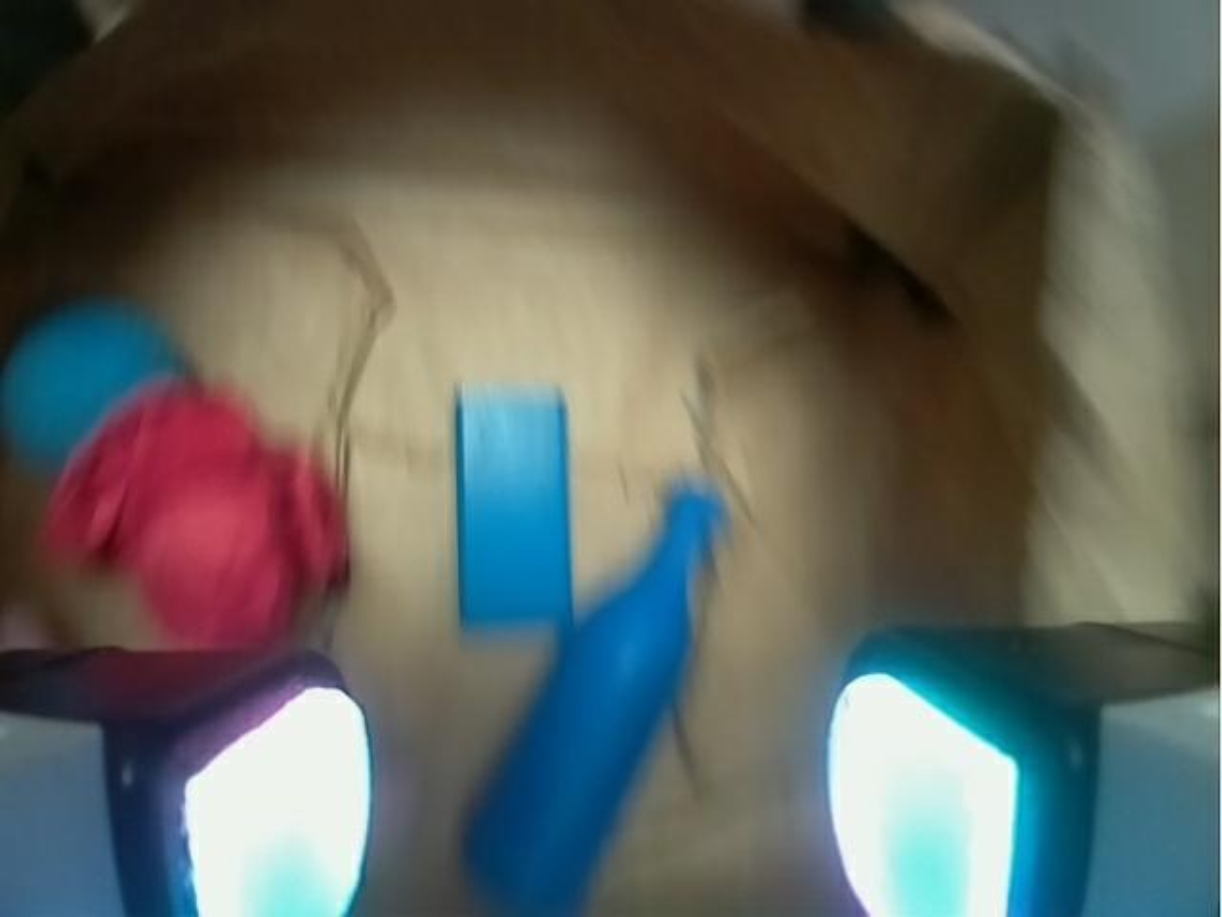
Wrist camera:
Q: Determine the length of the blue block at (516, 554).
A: Approx. 6.2 cm.
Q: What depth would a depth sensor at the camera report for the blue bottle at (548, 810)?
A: Approx. 14.4 cm.
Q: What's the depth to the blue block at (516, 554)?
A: Approx. 16.4 cm.
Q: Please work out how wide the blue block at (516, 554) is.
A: Approx. 2.9 cm.
